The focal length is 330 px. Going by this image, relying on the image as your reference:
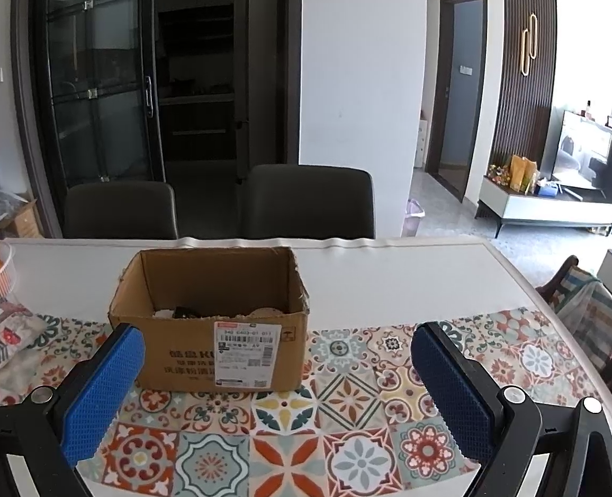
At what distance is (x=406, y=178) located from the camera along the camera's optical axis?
5.509 ft

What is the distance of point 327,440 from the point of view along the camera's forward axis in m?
0.376

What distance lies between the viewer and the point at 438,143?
358.6 centimetres

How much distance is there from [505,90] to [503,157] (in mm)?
605

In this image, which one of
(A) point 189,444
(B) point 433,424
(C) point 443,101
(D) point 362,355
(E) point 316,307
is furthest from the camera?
(C) point 443,101

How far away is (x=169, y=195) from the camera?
0.787 m

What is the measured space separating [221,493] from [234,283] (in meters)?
0.312

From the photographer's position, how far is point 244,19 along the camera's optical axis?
1358 mm

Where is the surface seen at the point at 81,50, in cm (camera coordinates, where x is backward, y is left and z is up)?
(-117.9, 116.5, 104.6)

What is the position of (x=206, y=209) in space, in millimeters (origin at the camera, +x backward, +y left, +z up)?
(-2520, 797, 307)

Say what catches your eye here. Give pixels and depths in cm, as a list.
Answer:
- white shipping label [245,353]: 37.8 cm
- white counter [405,270]: 71.0 cm
- patterned tile-print runner [357,403]: 42.8 cm
- brown cardboard box [208,344]: 36.2 cm

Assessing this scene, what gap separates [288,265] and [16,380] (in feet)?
1.702

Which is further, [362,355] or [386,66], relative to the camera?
[386,66]

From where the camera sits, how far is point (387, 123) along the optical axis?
1504 mm

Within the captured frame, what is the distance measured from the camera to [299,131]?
4.838 ft

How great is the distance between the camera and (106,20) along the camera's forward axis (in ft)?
3.679

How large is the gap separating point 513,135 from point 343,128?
6.341 ft

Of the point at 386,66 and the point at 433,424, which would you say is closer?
the point at 433,424
